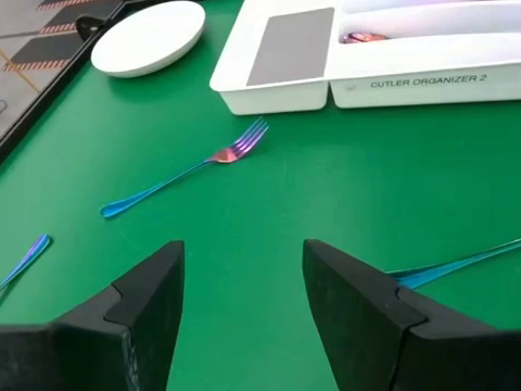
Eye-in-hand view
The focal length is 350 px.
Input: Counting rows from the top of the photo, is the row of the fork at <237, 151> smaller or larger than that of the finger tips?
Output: Smaller
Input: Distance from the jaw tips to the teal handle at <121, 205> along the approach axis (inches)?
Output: About 10.6 inches
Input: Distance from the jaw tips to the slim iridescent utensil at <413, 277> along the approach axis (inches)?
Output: About 4.9 inches
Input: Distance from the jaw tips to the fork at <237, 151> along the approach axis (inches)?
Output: About 11.2 inches
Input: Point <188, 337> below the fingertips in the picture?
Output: Yes
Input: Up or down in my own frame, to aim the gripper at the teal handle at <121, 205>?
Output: Down
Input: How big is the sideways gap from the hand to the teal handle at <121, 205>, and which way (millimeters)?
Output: 115 millimeters to the left
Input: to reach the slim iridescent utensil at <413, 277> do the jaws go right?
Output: Yes
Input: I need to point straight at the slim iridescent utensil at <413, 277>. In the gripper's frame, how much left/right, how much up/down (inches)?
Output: 5.3 inches to the right, 3.3 inches down
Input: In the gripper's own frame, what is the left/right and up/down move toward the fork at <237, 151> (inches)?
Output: 0.5 inches to the right, 1.0 inches down
